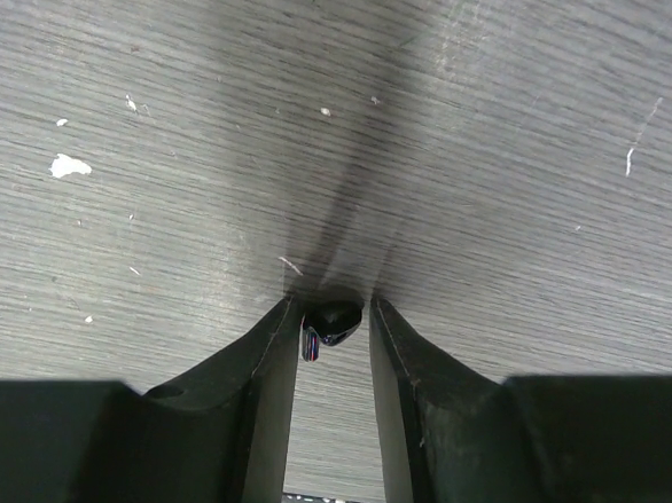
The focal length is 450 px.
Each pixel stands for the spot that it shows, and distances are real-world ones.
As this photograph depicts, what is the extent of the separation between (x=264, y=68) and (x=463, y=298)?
94 mm

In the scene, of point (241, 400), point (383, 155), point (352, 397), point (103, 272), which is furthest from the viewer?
point (352, 397)

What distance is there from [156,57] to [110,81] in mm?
13

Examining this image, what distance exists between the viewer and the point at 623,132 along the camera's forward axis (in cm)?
10.7

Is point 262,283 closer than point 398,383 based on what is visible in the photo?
No

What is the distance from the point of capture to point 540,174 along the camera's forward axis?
115mm

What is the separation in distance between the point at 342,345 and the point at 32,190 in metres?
0.107

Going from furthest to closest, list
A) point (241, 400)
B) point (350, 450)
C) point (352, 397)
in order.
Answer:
point (350, 450), point (352, 397), point (241, 400)

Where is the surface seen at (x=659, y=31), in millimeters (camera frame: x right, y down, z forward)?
(67, -46, 92)

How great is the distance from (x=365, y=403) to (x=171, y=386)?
13.0 centimetres

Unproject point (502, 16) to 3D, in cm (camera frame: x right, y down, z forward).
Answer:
(3.4, -4.8, 9.0)

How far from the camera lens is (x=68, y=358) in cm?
17.2

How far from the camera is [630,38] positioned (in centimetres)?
9.3

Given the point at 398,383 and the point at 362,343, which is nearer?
the point at 398,383

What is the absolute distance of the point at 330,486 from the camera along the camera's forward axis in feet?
0.824

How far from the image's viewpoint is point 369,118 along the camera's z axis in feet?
0.347

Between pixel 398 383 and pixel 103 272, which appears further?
pixel 103 272

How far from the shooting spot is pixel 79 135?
109 mm

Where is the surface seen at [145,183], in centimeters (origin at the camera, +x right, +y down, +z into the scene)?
(-5.0, -1.8, 11.9)

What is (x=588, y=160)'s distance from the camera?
113mm

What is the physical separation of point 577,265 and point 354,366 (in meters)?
0.086

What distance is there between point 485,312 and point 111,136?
0.123m

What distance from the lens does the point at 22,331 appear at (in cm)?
16.1
